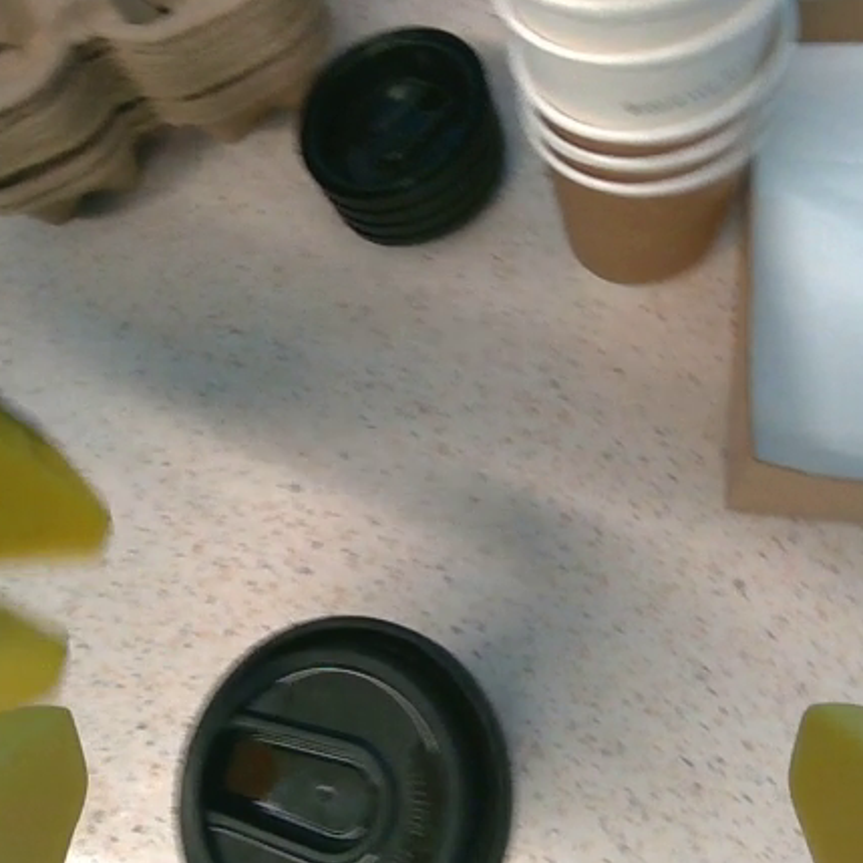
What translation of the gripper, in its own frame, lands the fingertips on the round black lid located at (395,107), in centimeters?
1.6 centimetres to the left, 5.5 centimetres up, 33.3 centimetres forward
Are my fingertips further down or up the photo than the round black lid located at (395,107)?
down
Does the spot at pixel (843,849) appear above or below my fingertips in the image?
below
